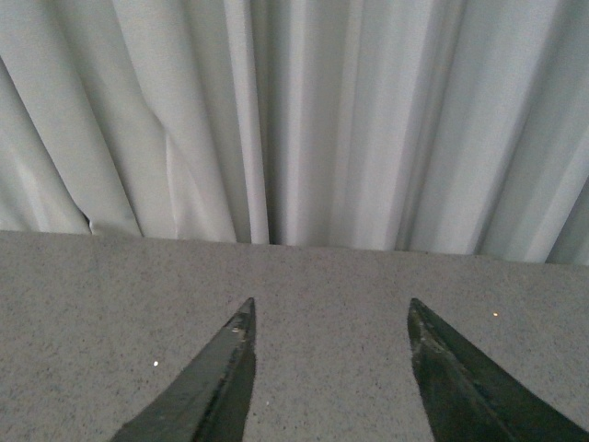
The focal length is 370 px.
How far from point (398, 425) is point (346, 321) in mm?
135

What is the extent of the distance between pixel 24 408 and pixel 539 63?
66.5 cm

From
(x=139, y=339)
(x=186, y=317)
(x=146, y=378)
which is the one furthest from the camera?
(x=186, y=317)

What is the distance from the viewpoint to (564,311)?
1.568ft

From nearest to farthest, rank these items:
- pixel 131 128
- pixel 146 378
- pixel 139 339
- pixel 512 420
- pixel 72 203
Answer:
pixel 512 420, pixel 146 378, pixel 139 339, pixel 131 128, pixel 72 203

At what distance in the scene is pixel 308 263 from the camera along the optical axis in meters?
0.55

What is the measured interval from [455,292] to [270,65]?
0.40m

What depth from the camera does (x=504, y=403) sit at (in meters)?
0.06

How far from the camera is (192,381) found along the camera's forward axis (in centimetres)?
6.9

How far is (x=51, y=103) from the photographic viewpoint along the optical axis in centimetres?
44.9

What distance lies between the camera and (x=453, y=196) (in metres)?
0.56

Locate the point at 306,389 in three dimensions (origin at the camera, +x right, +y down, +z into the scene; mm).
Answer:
(11, 169, 376)

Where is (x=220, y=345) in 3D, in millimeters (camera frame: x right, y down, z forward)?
(-16, 26, 79)

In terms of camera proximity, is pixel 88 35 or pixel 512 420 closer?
pixel 512 420

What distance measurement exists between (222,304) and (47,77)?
1.137 ft

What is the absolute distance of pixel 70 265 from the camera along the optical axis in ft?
1.74

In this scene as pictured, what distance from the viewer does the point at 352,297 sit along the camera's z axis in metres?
0.49

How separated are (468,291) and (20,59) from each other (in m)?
0.63

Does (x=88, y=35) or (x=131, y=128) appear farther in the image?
(x=131, y=128)

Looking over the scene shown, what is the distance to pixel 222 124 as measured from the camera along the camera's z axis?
1.694 ft

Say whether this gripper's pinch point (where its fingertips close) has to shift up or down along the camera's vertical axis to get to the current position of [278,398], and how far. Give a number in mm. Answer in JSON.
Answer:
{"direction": "down", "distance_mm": 151}

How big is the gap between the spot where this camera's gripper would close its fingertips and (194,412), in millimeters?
47

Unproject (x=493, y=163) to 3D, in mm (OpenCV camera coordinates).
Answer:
(271, -85, 497)

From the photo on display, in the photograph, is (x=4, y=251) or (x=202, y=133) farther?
(x=4, y=251)

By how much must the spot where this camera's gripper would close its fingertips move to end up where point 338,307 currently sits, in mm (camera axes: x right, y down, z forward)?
(48, 84, 376)

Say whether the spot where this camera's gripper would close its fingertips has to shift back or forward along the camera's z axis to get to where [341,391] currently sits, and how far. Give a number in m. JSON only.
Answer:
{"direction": "forward", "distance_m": 0.274}

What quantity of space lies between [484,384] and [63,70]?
53.4cm
